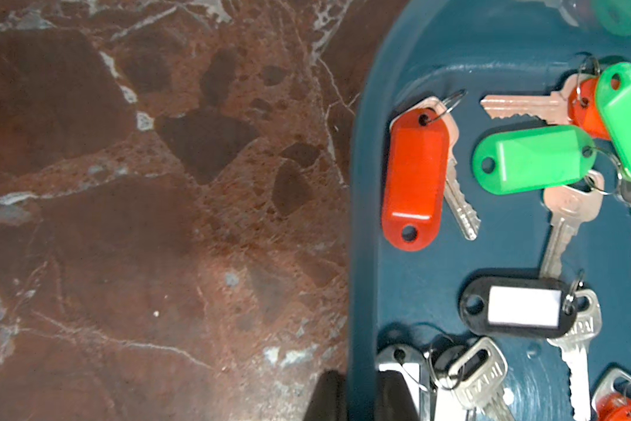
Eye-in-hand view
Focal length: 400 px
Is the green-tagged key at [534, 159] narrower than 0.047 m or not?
yes
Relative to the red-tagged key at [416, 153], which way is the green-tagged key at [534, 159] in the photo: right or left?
right
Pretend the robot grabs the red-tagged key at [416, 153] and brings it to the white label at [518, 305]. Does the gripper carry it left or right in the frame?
right
